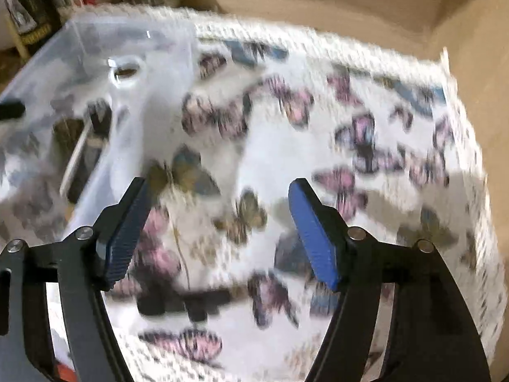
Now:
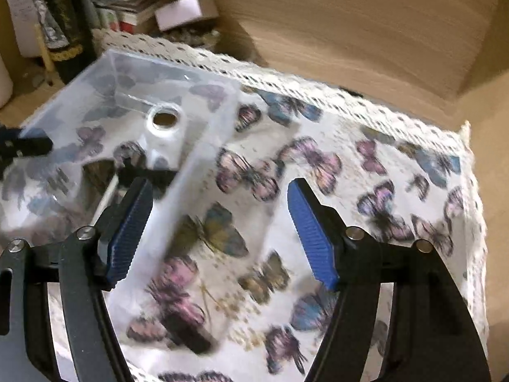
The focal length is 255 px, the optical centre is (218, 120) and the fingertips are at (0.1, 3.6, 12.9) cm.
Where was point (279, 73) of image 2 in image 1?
[241, 20]
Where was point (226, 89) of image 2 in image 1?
[188, 41]
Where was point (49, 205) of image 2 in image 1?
[27, 175]
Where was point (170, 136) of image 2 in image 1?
[133, 88]
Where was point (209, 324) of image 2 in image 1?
[185, 273]
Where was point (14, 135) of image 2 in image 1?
out of view
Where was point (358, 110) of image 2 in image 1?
[327, 48]
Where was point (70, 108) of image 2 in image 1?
[42, 81]
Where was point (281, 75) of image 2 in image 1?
[243, 22]
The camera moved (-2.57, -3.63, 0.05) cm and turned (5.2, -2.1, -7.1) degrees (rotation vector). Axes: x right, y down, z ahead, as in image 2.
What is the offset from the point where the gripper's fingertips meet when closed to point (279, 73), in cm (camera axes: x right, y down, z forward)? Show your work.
Same point in image 1: (241, 20)
Lens distortion: too large to triangulate
Depth by eye: about 33.1 cm
Right of the camera: about 8.2 cm
Down from the camera: about -6.3 cm
Offset = (right, down, depth) - fingertips = (8.2, -6.3, 33.1) - (0.1, 3.6, 12.9) = (8.1, -9.9, 20.2) cm
Between the fingers? no
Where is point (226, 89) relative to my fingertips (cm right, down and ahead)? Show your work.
Same point in image 1: (188, 41)
Lens distortion: too large to triangulate
Depth by eye: about 23.9 cm
Right of the camera = (x - centre x) * depth / focal length = (226 - 218) * 23.9 / 255 = 0.7 cm
Down from the camera = (y - centre y) * depth / focal length = (89 - 120) * 23.9 / 255 = -2.9 cm
Offset = (right, down, depth) - fingertips = (0.7, -2.9, 23.9) - (0.1, 3.6, 12.9) = (0.6, -6.5, 11.0) cm
Between the fingers? no
